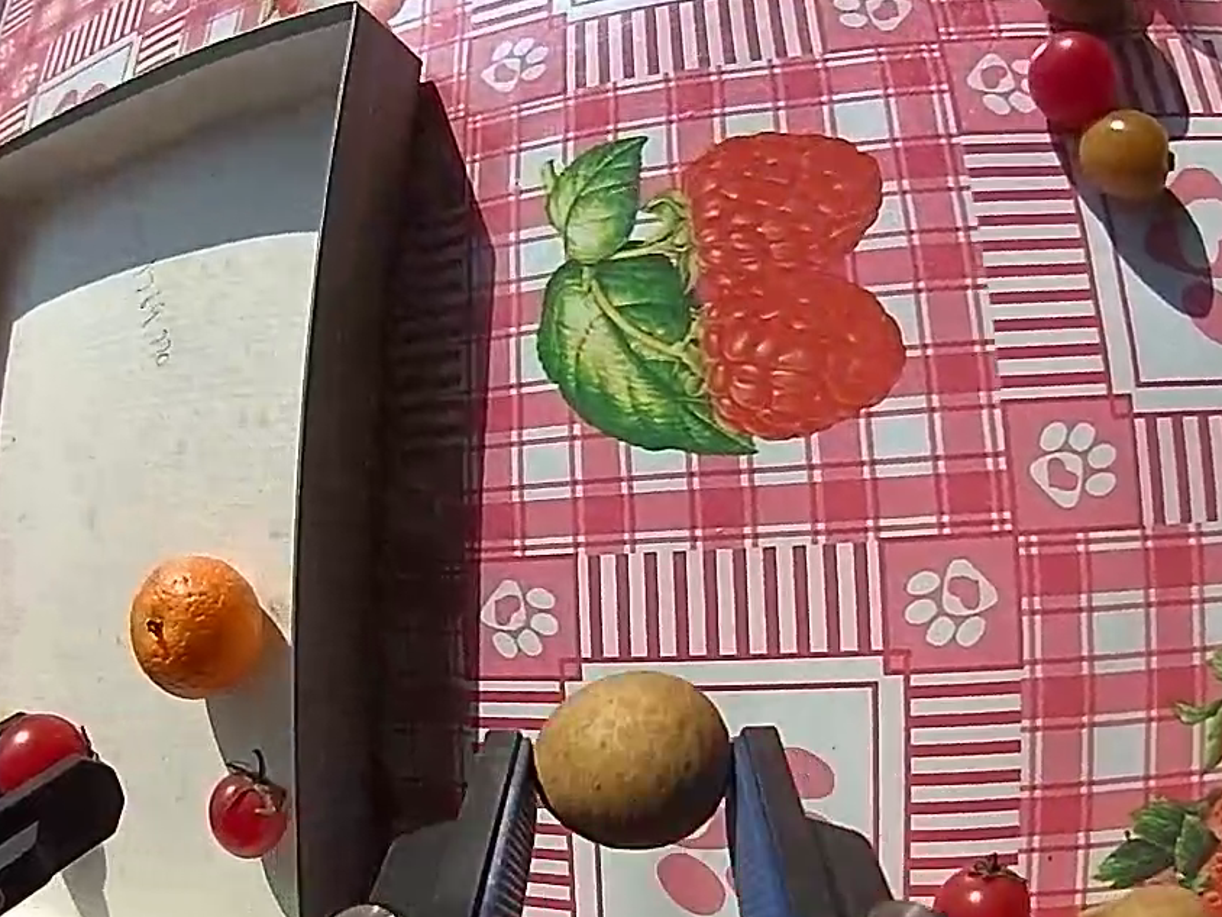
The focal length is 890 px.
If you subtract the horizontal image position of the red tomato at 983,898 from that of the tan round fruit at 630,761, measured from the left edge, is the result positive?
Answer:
no
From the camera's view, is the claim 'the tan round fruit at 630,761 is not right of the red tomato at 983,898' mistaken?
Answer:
no
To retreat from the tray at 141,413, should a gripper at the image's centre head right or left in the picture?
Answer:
right
